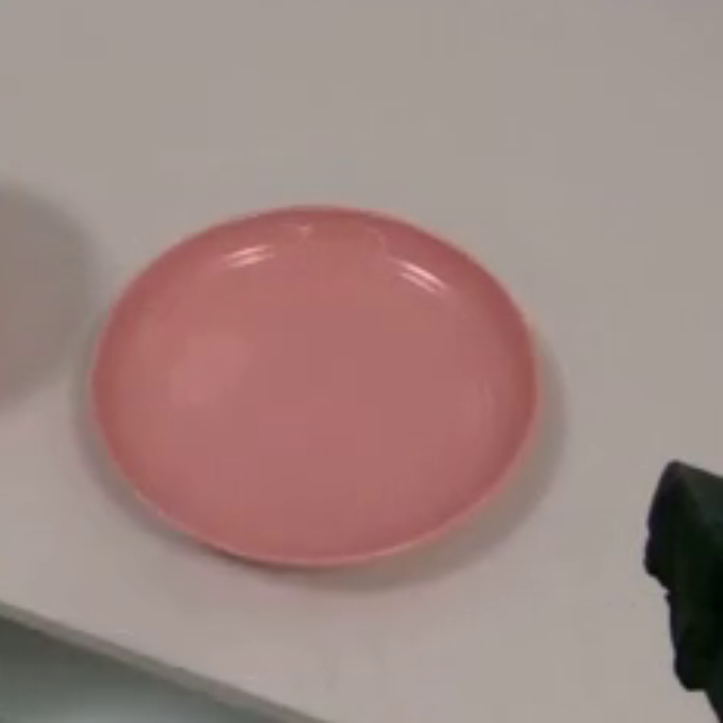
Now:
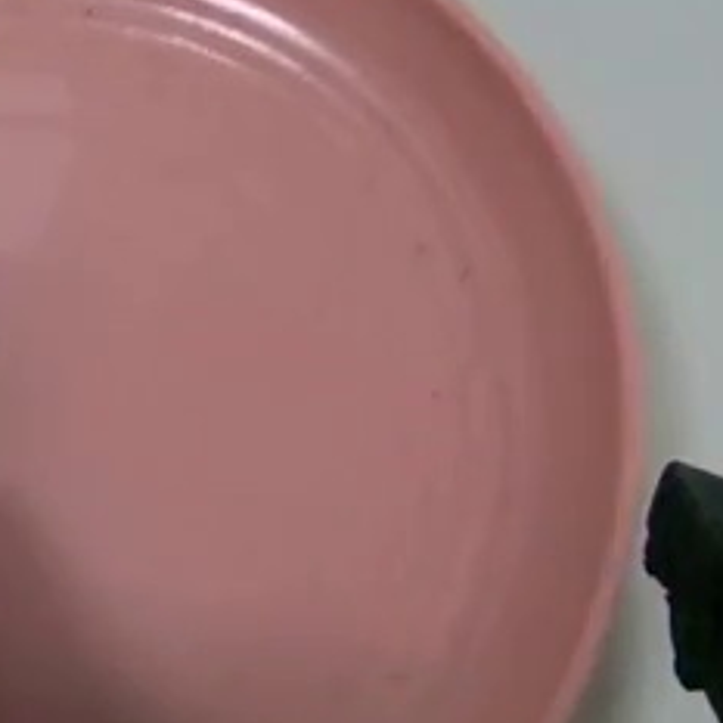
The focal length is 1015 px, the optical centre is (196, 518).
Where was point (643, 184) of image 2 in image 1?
[563, 337]
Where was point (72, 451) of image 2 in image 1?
[340, 401]
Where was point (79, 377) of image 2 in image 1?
[344, 378]
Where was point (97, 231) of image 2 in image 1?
[355, 330]
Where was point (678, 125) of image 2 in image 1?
[579, 318]
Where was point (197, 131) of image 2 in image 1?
[396, 301]
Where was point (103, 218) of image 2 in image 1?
[358, 326]
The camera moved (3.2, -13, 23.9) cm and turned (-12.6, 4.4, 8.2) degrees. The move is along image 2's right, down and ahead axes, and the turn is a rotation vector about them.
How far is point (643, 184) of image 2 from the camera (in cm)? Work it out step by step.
Same point in image 1: (563, 337)
Lens distortion: small
With the camera's turn undone = (563, 337) rotated by (12.6, -4.4, -8.2) degrees = (453, 52)
Parallax in x = 453 − 643 = -190 px
Pixels from centre = 453 − 196 = 257 px
Depth = (focal length × move right − pixels from centre × move ahead) / parallax = (1015 × 3.2 − 257 × 23.9) / (-190) = (3248 − 6142.3) / (-190) = -2894.3 / (-190) = 15.2 cm
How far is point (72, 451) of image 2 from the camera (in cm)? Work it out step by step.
Same point in image 1: (340, 401)
Lens distortion: small
With the camera's turn undone = (340, 401) rotated by (12.6, -4.4, -8.2) degrees = (231, 152)
Parallax in y = 152 − 451 = -299 px
Pixels from centre = 152 − 518 = -366 px
Depth = (focal length × move down − pixels from centre × move ahead) / parallax = (1015 × (-13) − (-366) × 23.9) / (-299) = (-13195 − (-8747.4)) / (-299) = -4447.6 / (-299) = 14.9 cm
